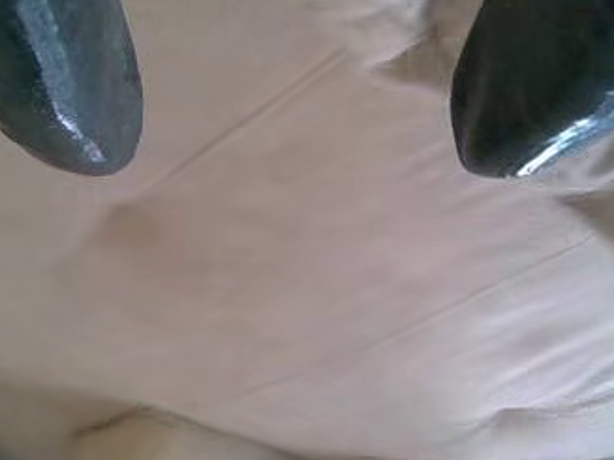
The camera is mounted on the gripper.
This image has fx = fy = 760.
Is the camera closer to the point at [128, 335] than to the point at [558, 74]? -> No
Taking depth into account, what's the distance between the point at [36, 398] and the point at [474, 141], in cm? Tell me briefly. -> The 3D distance between the point at [36, 398] and the point at [474, 141] comes to 95.3 centimetres.
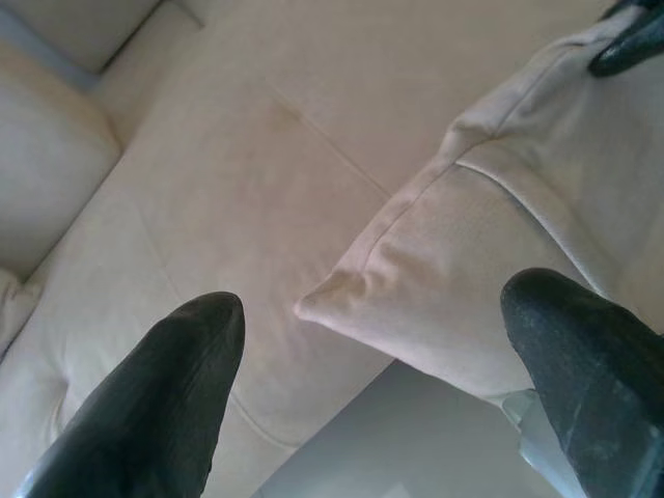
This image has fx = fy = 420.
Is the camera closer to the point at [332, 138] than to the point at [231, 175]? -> Yes
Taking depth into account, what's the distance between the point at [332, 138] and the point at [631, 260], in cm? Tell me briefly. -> The 3D distance between the point at [332, 138] and the point at [631, 260] comes to 33.6 centimetres.
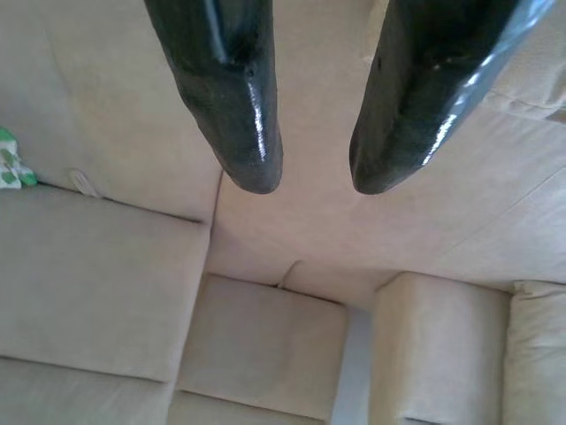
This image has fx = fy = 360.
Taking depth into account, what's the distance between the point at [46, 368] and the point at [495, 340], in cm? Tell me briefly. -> The 3D distance between the point at [46, 368] and the point at [495, 340] comes to 109.8 centimetres.
